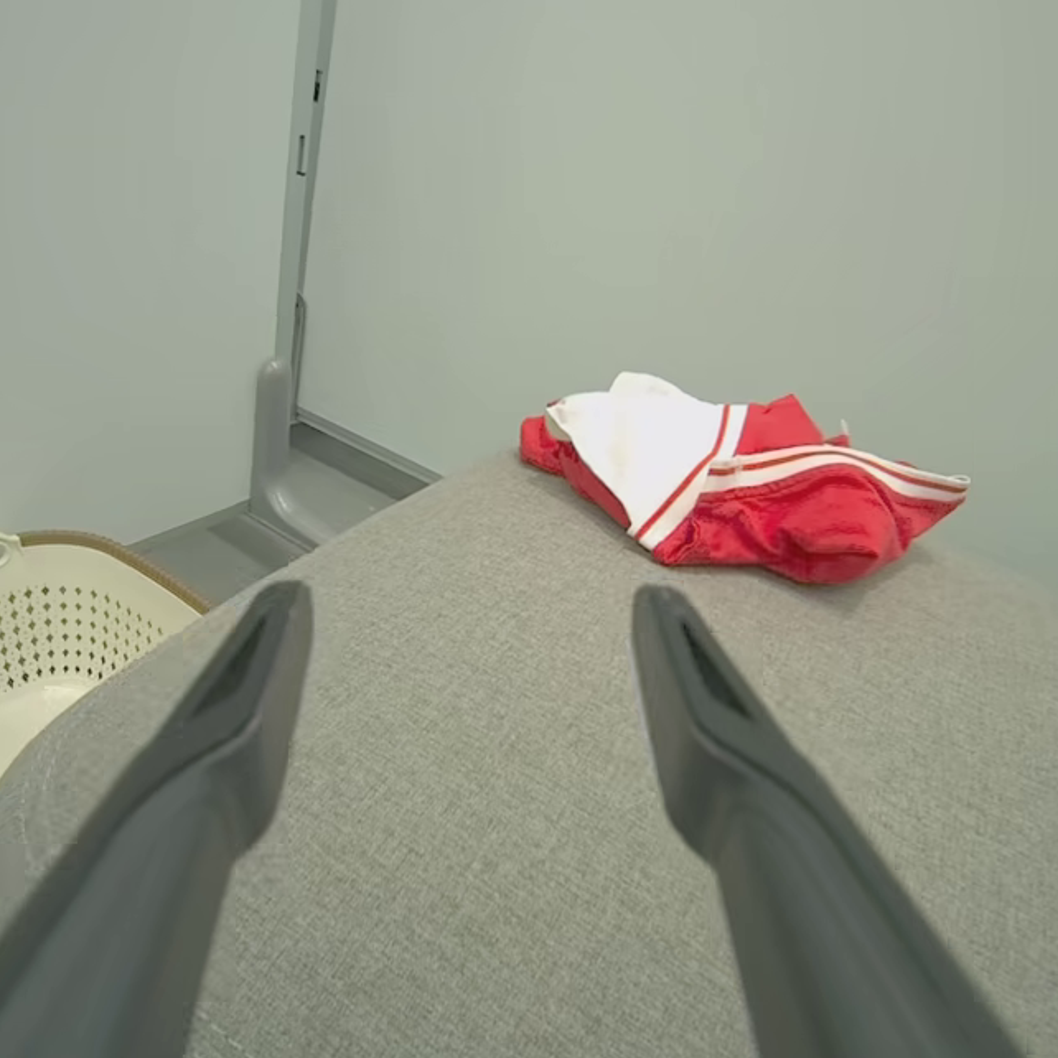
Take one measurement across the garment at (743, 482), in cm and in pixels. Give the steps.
True size ≈ 23.9 cm
Edges: (521, 450), (950, 512)
Apparent size = √((950 - 521)² + (512 - 450)²) = 433 px
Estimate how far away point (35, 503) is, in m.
0.688
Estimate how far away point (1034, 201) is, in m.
0.652
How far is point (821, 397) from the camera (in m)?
0.795
